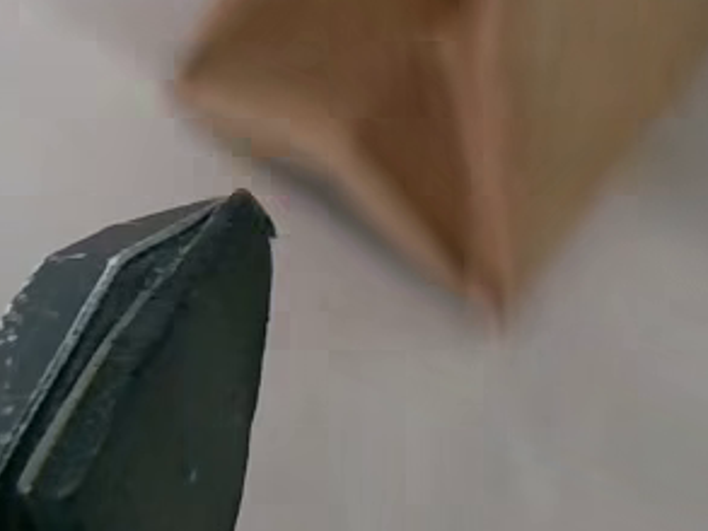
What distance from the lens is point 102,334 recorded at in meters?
0.070

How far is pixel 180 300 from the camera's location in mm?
75

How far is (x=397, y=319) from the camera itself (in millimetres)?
198

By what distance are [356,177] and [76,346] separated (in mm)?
142

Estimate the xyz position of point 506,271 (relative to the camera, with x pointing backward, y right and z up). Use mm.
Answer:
(-205, 33, -1)

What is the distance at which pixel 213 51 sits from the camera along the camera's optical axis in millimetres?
218

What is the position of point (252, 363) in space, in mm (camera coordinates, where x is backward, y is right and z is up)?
(-96, -10, -9)

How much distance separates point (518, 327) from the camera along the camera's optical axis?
0.664 ft

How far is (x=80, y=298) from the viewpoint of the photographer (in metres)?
0.074

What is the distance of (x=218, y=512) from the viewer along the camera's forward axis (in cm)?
8.5

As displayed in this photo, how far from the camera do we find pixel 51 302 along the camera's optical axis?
0.241 feet

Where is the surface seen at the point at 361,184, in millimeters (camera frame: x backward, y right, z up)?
(-208, 2, 18)

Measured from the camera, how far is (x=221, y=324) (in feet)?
0.280
